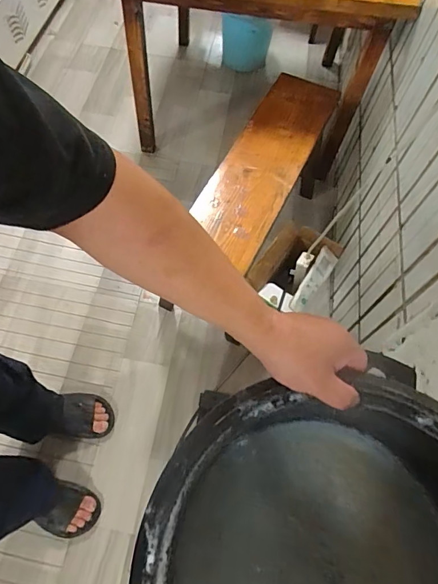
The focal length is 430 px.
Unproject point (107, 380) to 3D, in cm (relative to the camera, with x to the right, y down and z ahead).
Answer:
(-32.1, 24.5, 123.9)

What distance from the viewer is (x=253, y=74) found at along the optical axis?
66.92 inches

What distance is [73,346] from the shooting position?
4.178 ft

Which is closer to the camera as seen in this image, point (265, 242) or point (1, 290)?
point (265, 242)

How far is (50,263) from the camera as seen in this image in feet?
4.506

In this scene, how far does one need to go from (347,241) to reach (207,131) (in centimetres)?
67.7

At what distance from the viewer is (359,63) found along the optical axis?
126.5 cm

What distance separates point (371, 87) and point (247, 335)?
117.2cm

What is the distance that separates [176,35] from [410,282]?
1619 mm

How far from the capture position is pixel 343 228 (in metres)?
1.285

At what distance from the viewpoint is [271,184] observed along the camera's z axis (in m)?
1.074

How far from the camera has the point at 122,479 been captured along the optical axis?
3.891 feet

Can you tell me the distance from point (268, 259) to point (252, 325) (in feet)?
2.215

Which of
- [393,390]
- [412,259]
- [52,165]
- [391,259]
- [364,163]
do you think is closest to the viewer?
[52,165]

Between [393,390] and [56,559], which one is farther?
[56,559]

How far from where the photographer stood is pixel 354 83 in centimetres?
130.4

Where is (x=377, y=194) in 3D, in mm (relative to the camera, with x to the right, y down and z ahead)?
(409, -258, 1116)

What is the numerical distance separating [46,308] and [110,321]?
0.209 metres

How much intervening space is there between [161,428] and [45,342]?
0.424 m

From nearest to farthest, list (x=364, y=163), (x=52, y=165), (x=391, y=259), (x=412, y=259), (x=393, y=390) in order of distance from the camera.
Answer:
(x=52, y=165) → (x=393, y=390) → (x=412, y=259) → (x=391, y=259) → (x=364, y=163)

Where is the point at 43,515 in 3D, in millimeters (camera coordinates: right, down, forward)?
(-411, 511, 1042)

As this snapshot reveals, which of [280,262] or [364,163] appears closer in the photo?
[280,262]

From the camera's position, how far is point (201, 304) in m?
0.393
